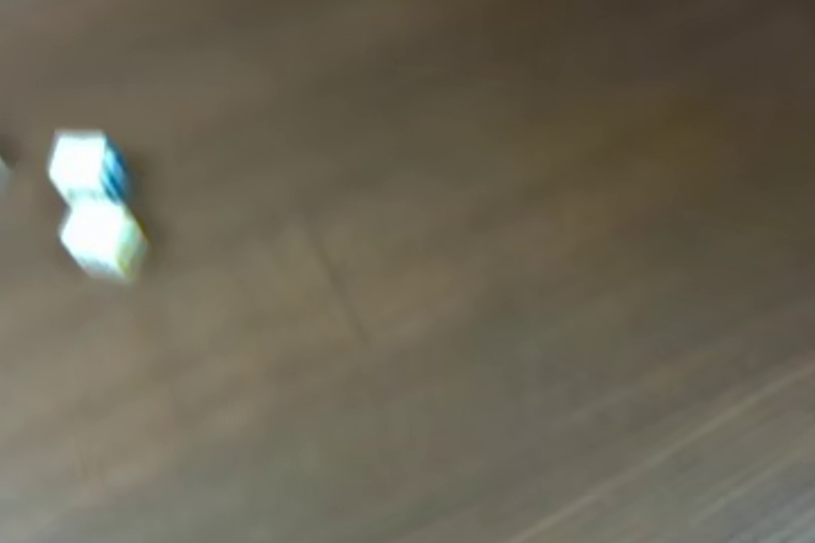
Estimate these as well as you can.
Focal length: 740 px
* **width of the plain cube located at [87, 168] in scene:** 1.6 in.
* **the plain cube located at [87, 168] distance from lens:** 17.0 in.
